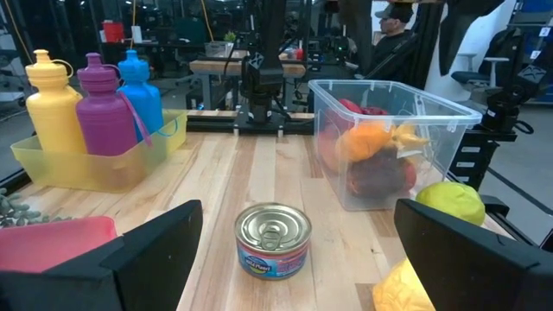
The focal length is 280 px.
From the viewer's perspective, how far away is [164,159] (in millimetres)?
547

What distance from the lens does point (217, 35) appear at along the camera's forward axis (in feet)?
13.663

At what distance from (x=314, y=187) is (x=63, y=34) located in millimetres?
5597

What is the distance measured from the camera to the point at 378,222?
1.293 ft

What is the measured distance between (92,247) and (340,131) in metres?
0.327

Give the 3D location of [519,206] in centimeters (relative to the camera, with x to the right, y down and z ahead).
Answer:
(178.2, 35.4, 204.1)

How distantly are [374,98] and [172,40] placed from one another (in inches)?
167.09

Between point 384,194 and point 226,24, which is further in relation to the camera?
point 226,24

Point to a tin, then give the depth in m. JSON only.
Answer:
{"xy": [274, 239], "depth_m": 0.298}

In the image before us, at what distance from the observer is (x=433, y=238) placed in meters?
0.085

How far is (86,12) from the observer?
429.8 cm

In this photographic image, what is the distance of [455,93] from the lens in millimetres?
3725

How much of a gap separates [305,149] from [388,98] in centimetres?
20.2

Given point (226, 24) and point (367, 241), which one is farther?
point (226, 24)

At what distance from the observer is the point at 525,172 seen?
253.3cm

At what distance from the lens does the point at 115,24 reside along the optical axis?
374.9 cm

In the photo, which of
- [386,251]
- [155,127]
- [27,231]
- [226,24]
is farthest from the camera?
[226,24]

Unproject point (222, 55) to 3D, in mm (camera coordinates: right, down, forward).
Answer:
(-448, -821, 2236)
